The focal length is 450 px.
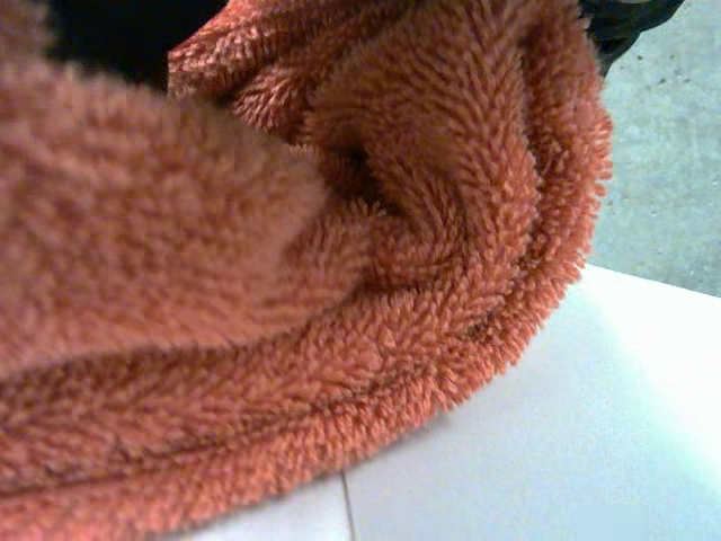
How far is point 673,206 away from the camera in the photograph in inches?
20.19

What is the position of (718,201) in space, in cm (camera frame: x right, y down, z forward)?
(42.5, -7.7, 51.7)

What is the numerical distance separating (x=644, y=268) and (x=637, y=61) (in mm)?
234

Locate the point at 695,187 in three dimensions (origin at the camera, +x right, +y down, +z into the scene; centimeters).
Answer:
(39.4, -9.2, 51.0)

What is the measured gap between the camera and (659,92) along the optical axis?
0.478 metres

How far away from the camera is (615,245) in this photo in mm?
517

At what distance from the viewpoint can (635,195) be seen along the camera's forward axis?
19.87 inches

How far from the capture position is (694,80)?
0.478 meters

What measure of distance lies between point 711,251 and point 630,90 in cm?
22.6

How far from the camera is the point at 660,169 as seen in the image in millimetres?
500

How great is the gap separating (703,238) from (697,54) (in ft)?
0.680

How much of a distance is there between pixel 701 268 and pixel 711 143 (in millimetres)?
148

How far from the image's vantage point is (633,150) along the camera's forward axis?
1.611 ft

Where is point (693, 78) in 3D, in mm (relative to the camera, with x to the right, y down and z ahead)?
(366, -205, 478)

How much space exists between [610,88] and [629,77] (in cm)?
2.3

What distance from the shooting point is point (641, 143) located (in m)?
0.490

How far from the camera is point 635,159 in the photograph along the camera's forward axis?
49.4 centimetres

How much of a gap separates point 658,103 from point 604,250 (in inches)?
6.66
